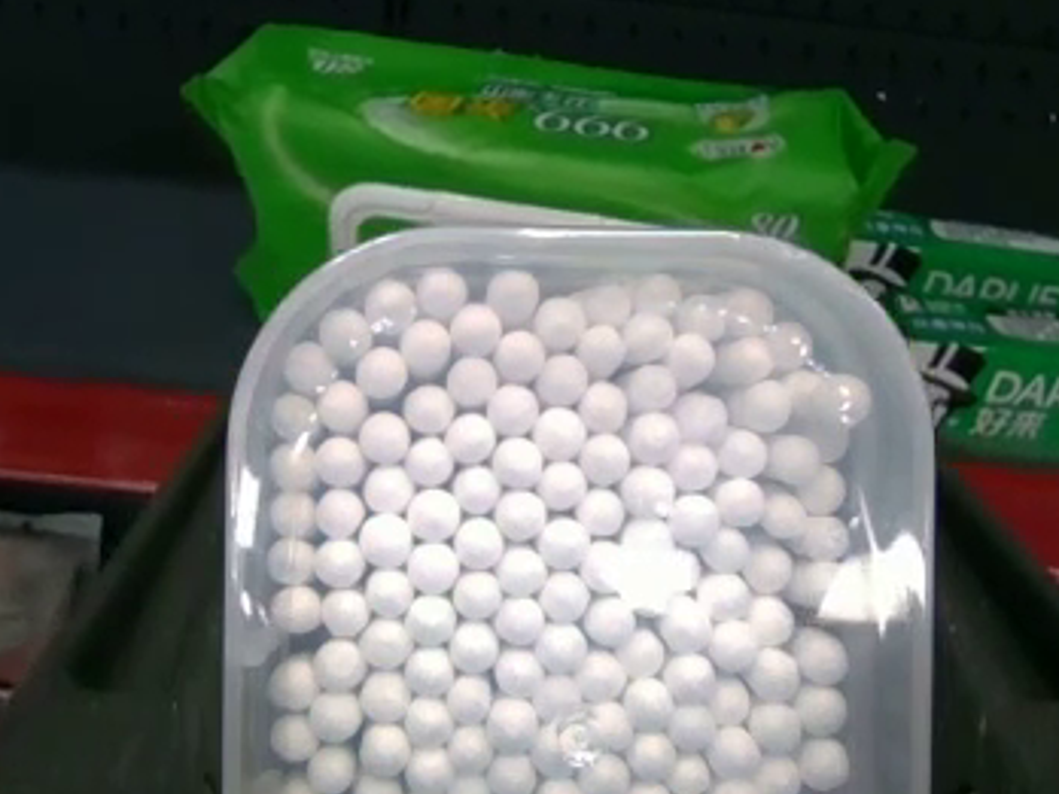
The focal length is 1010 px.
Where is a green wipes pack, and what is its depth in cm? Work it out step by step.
Position in the image: (394, 132)
Opposite edges: (240, 173), (858, 114)
Size in the image = √((858 − 240)² + (173 − 114)²) = 621 px
Real size ≈ 19.6 cm
Distance = focal length × real size / size in the image = 1010 × 19.6 / 621 = 31.9 cm
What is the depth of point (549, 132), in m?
0.302
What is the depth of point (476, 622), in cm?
9.8
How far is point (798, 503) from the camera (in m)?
0.097
